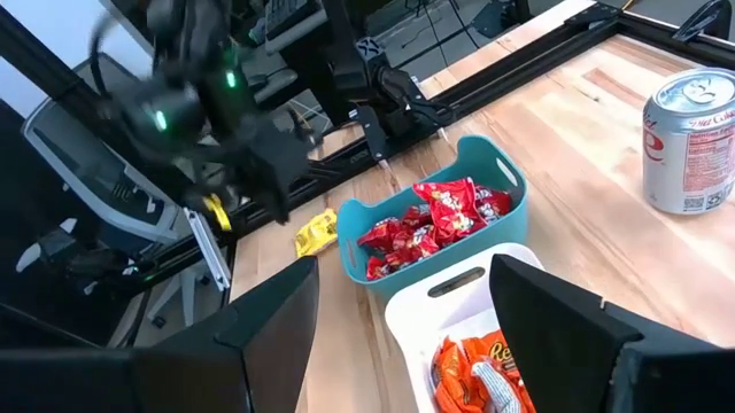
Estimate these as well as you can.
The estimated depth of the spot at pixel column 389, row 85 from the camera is 54.7 cm.
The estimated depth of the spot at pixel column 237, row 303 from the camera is 7.5 cm.
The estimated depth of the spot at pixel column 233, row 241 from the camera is 68.5 cm.
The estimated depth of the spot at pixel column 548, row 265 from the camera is 38.1 cm.
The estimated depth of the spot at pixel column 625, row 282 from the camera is 33.6 cm.
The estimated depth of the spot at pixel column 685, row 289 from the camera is 31.2 cm.
